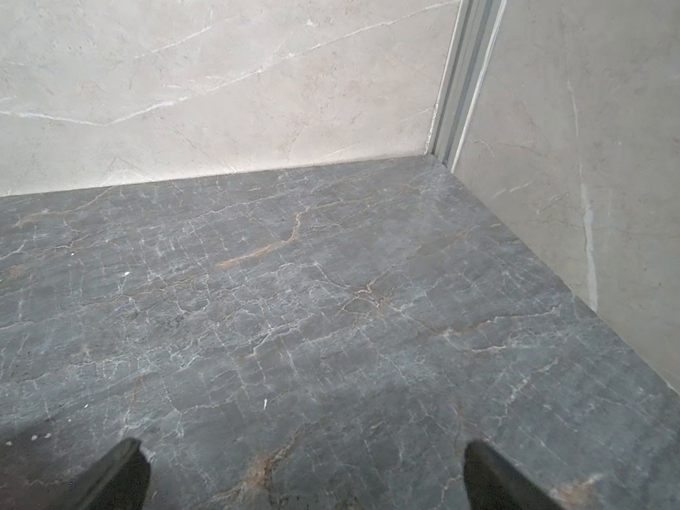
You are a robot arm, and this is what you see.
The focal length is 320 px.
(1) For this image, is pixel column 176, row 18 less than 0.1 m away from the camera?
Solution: no
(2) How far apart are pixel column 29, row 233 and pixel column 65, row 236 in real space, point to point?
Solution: about 0.041 m
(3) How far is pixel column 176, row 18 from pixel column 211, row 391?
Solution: about 0.359 m
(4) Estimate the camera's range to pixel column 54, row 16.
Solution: about 0.307 m
